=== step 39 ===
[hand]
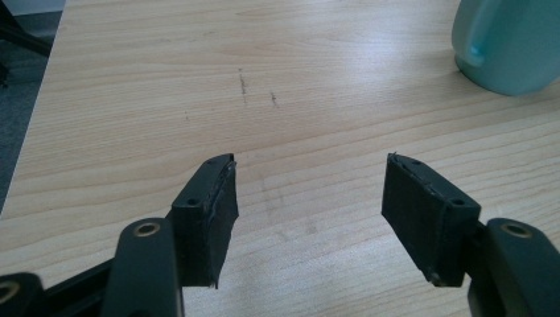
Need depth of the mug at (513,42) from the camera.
That's 18.7 cm.
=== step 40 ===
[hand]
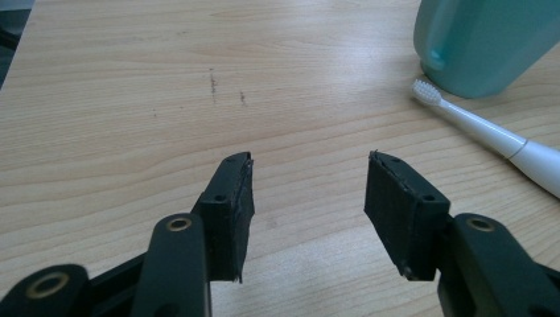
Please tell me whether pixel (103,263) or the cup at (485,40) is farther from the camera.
Farther: the cup at (485,40)
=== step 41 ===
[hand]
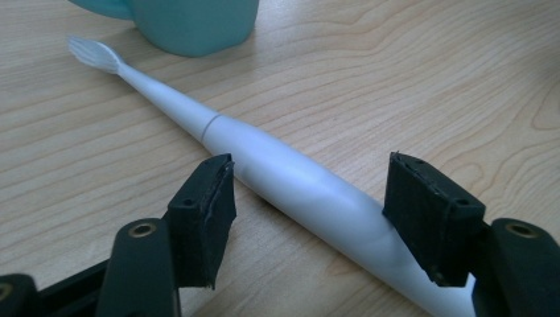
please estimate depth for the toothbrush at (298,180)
About 11.2 cm from the camera.
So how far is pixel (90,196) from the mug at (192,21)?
Around 9.2 cm.
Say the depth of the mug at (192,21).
Around 13.9 cm.
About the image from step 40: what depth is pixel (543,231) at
Depth: 16.8 cm.
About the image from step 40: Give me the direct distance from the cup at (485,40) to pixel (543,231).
Close to 12.5 cm.
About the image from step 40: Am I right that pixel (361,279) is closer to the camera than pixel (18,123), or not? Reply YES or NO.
YES
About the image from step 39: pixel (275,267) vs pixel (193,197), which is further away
Pixel (275,267) is more distant.
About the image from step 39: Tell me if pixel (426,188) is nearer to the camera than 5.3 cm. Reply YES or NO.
NO
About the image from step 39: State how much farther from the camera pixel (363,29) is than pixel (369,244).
About 10.9 cm further away.
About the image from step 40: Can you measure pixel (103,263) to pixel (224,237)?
Somewhere around 10.7 cm.
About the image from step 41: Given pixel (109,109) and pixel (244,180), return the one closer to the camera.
Pixel (244,180) sits closer.
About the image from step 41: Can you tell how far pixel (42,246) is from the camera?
The camera is 10.7 cm from pixel (42,246).
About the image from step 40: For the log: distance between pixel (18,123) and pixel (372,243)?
It comes to 23.9 cm.
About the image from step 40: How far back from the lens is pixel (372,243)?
Pixel (372,243) sits about 15.8 cm away.
